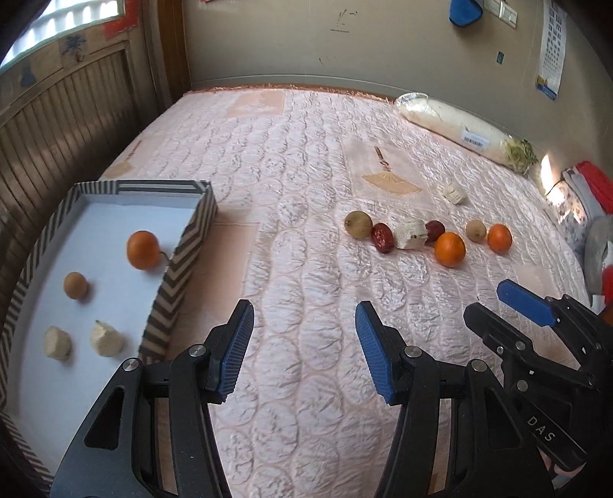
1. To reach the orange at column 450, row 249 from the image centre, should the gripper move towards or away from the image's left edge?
away from
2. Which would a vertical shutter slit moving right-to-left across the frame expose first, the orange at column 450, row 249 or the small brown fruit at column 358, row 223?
the orange
